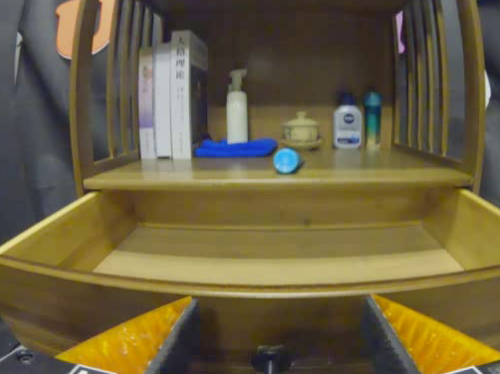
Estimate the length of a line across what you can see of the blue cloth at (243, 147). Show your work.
Physical size ≈ 15.1 cm
Edge pixels: (196, 147), (275, 147)
Size in the image = 275 - 196 = 79 px
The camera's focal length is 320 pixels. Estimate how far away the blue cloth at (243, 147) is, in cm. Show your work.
Distance from the camera = focal length × physical size / size in the image = 320 × 15.1 / 79 = 61.2 cm
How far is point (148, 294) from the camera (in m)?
0.152
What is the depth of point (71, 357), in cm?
7.6
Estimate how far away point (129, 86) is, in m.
0.530
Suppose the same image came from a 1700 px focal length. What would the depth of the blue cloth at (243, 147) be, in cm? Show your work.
Distance from the camera = focal length × physical size / size in the image = 1700 × 15.1 / 79 = 324.9 cm
